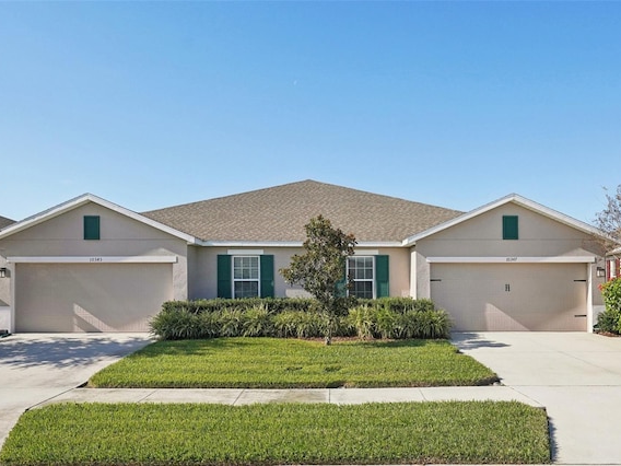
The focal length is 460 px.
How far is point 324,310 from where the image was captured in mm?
11850

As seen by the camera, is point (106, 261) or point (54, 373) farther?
point (106, 261)

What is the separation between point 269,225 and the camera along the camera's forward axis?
637 inches

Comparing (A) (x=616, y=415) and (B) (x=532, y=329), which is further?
(B) (x=532, y=329)

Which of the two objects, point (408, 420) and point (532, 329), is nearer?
point (408, 420)

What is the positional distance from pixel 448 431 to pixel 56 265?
13170mm

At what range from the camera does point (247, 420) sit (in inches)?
235

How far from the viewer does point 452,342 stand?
1239cm

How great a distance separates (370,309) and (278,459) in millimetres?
8591

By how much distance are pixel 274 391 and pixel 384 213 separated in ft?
36.6

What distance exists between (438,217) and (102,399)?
526 inches

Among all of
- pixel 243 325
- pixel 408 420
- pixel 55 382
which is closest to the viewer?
pixel 408 420

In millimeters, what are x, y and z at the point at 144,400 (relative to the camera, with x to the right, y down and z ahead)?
(-2544, 2579, 7030)

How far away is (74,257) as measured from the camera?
14217 mm

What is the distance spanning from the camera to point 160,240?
14.3 m

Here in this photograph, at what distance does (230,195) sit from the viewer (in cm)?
1978

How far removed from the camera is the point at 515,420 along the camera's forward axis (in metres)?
5.94

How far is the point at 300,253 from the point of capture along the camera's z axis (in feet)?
49.5

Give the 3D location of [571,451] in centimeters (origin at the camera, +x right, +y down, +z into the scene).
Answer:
(294, 246, 524)

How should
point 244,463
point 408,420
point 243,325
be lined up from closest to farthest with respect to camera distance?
1. point 244,463
2. point 408,420
3. point 243,325

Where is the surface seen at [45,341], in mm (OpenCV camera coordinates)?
(-7383, 3031, 12708)

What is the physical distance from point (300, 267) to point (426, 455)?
6973 mm

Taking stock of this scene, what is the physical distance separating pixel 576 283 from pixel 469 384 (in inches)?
354
